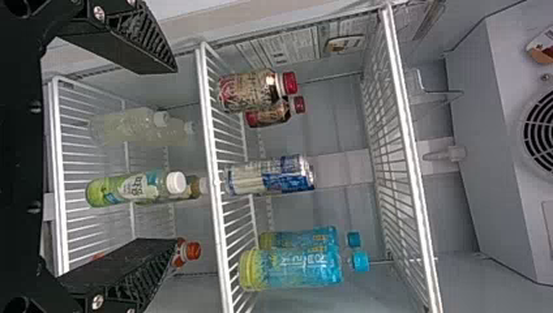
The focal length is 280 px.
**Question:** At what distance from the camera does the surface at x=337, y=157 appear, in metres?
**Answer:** ~0.722 metres.

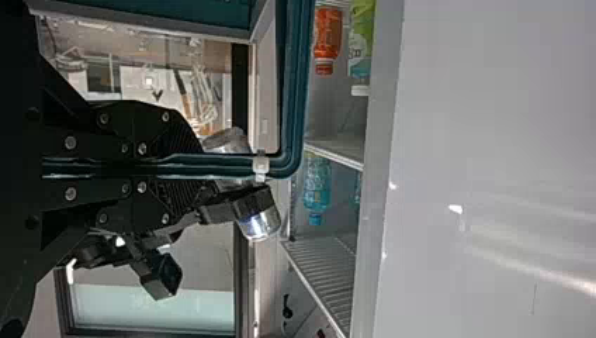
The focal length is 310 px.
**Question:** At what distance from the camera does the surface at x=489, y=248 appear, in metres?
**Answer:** ~0.341 metres.

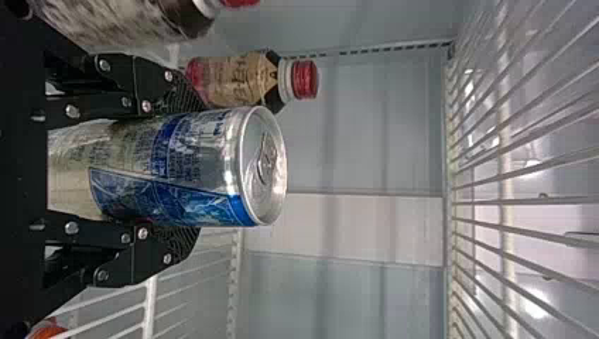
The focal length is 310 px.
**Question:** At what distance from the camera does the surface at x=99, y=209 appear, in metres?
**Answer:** ~0.137 metres.

